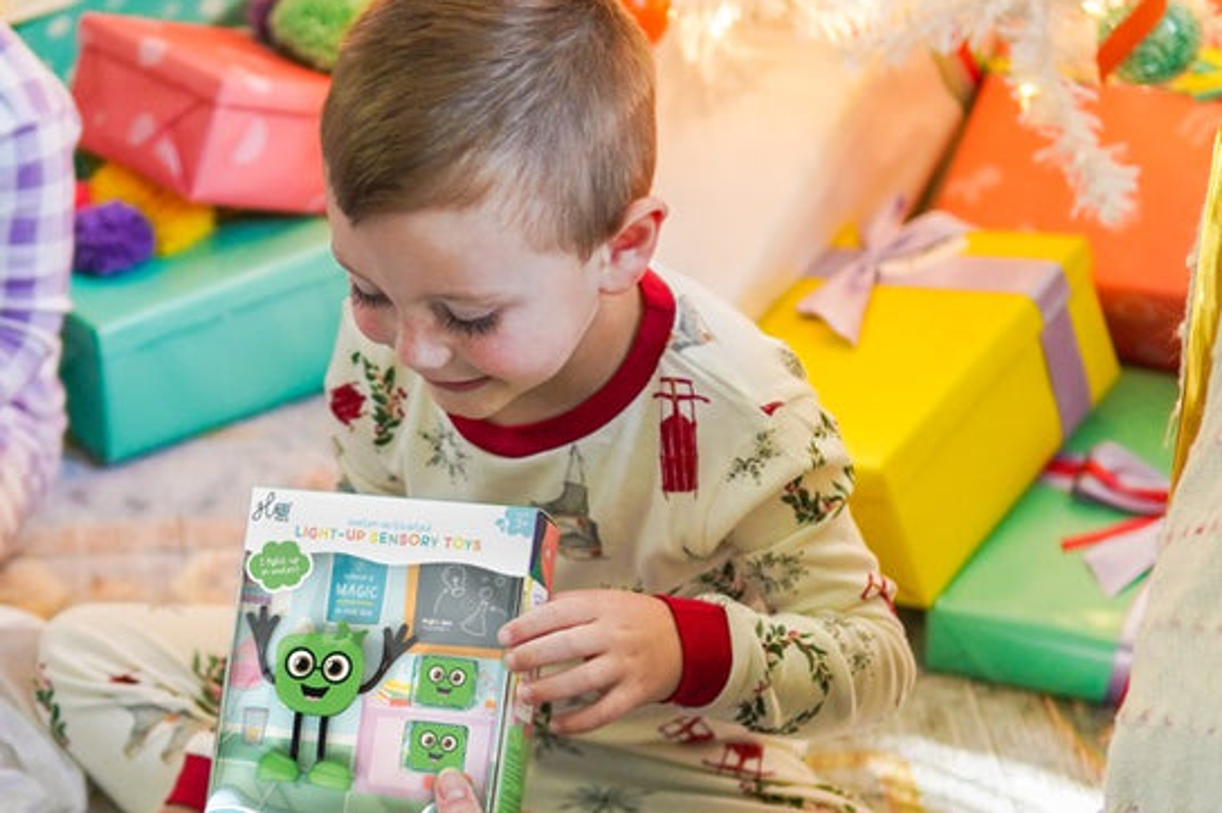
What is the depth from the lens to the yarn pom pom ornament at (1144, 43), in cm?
172.9
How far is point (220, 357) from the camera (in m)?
1.962
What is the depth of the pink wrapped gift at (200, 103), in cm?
201.0
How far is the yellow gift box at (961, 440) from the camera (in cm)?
183.0
